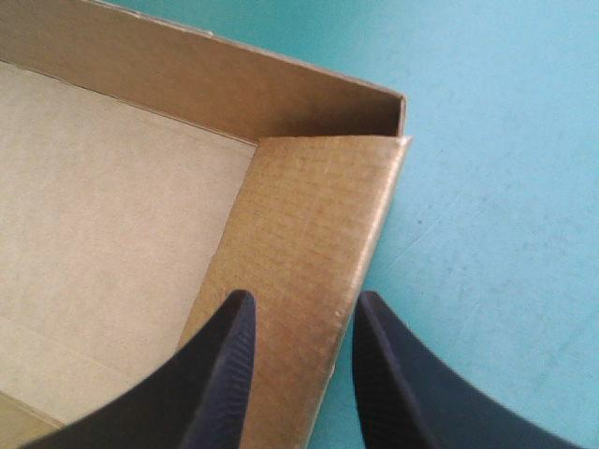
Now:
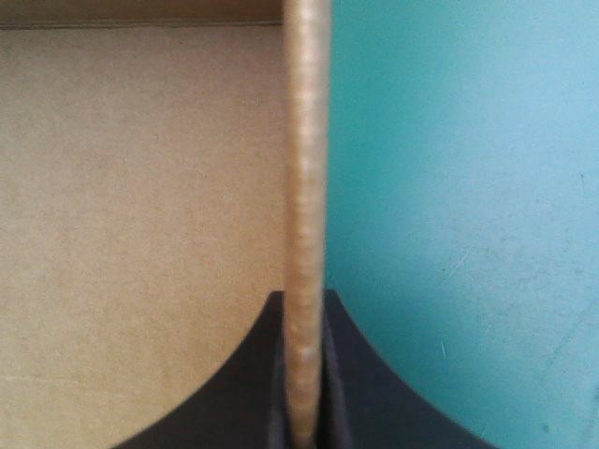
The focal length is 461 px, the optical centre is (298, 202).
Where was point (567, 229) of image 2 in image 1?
[593, 178]
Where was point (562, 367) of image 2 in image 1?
[564, 369]
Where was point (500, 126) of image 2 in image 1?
[516, 16]
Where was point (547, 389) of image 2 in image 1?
[542, 399]
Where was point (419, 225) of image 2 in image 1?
hidden
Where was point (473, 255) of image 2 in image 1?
[458, 204]
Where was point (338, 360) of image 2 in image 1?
on the gripper
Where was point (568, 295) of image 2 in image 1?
[584, 270]
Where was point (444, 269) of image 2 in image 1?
[415, 221]
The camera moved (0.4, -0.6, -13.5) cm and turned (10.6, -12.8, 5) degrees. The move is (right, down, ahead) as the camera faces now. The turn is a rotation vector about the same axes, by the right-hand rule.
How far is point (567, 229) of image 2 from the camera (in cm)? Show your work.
In image 1: (593, 178)
Lens distortion: small
With the camera's turn undone = (593, 178) rotated by (-10.6, 12.8, -5) degrees = (767, 232)
Shift in x = 767 - 567 = 200 px
Pixels from centre = 767 - 298 = 469 px
Depth = (focal length * move right - pixels from centre * move ahead) / shift = (461 * 0.4 - 469 * (-13.5)) / 200 = (184.4 - (-6331.5)) / 200 = 6515.9 / 200 = 32.6 cm
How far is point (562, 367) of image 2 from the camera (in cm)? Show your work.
In image 1: (564, 369)
Lens distortion: small
With the camera's turn undone = (564, 369) rotated by (-10.6, 12.8, -5) degrees = (787, 482)
Shift in x = 787 - 562 = 225 px
Pixels from centre = 787 - 298 = 489 px
Depth = (focal length * move right - pixels from centre * move ahead) / shift = (461 * 0.4 - 489 * (-13.5)) / 225 = (184.4 - (-6601.5)) / 225 = 6785.9 / 225 = 30.2 cm
